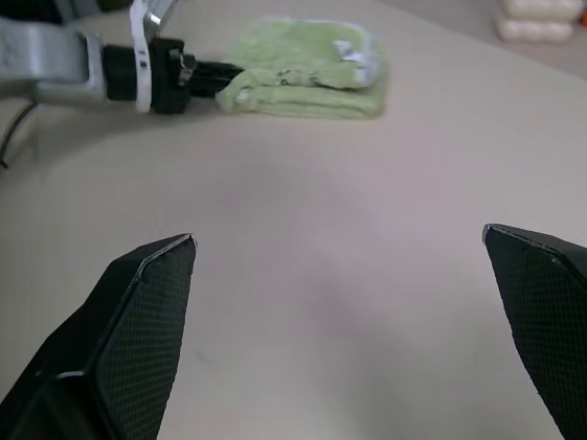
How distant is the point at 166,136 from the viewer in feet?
1.221

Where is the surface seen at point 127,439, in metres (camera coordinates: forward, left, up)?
(0.063, 0.026, -0.034)

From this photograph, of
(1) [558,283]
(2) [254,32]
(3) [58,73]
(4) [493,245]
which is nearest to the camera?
(1) [558,283]

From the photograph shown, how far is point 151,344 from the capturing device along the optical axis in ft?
0.239

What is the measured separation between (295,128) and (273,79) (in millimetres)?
60

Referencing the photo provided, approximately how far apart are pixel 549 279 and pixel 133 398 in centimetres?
7.5

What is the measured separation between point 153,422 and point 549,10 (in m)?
0.601

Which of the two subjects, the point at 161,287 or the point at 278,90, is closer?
the point at 161,287

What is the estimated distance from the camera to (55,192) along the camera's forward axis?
0.324 m

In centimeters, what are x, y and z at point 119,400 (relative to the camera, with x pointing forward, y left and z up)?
(6.2, 2.6, -2.7)

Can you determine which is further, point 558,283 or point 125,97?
point 125,97

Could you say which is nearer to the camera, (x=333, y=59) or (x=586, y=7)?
(x=333, y=59)

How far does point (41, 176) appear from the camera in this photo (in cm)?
34.0

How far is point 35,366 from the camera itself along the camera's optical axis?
5.7cm

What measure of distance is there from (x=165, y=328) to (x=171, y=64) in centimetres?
33.0

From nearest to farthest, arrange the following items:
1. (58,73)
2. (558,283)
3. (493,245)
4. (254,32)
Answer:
(558,283) → (493,245) → (58,73) → (254,32)

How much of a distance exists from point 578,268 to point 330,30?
42.0 centimetres

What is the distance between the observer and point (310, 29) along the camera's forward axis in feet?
1.449

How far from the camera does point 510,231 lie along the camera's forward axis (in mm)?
90

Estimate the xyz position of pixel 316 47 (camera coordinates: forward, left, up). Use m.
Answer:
(0.425, -0.024, 0.178)

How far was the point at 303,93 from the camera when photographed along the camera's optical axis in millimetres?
394

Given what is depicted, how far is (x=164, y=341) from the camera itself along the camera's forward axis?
0.261ft
